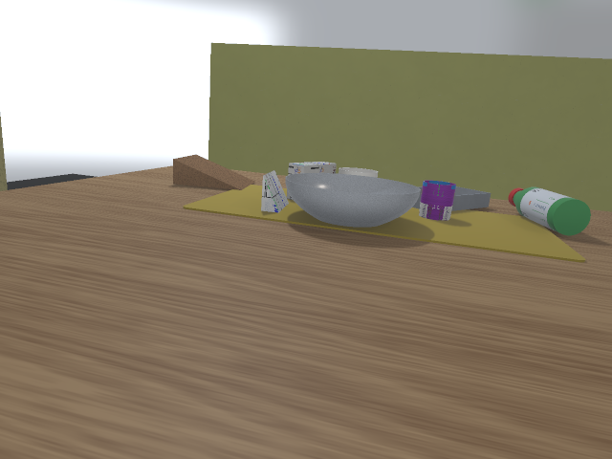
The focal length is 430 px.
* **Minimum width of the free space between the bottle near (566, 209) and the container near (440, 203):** 11.2 cm
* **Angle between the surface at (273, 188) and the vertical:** 26°
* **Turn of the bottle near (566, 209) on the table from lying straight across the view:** 89°
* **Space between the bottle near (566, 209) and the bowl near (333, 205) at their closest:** 17.6 cm
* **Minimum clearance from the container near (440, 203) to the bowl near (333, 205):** 3.1 cm
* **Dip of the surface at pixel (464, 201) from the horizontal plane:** 90°
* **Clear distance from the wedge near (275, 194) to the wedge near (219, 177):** 9.5 cm
